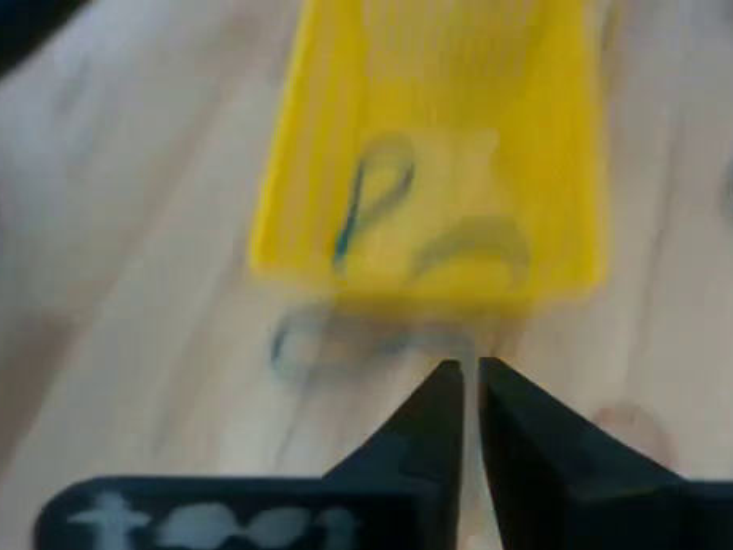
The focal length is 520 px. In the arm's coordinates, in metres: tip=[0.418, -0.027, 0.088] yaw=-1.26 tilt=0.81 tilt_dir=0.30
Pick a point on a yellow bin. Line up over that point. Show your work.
Yellow bin: pixel (432, 212)
Spot straight below the gripper: (453, 454)
Offset right in the image: about -0.007 m
Offset up in the image: about 0.102 m
Image right, in the arm's axes = (cos(yaw), sin(yaw)) = (cos(-1.26), sin(-1.26)) = (0.306, -0.952)
Image up, in the arm's axes = (-sin(yaw), cos(yaw)) = (0.952, 0.306)
Move = offset right * image right + offset up * image up = -0.007 * (0.306, -0.952) + 0.102 * (0.952, 0.306) = (0.095, 0.038) m
Goal = tip + move = (0.418, -0.027) + (0.095, 0.038) = (0.513, 0.011) m
Length of the move = sqrt(0.095^2 + 0.038^2) = 0.102 m
Lined up before the move (within 0.02 m)? 0.102 >= 0.02, so no
